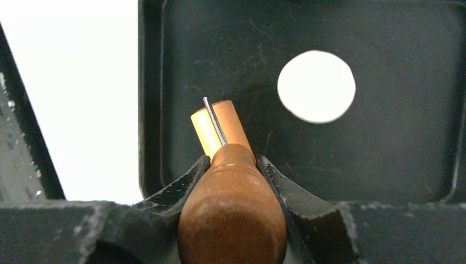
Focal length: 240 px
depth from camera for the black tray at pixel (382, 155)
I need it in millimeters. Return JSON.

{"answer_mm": 249}

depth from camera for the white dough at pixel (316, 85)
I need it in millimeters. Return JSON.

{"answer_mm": 238}

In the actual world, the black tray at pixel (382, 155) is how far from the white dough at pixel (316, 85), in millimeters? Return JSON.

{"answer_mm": 104}

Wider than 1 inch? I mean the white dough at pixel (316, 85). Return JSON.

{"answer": true}

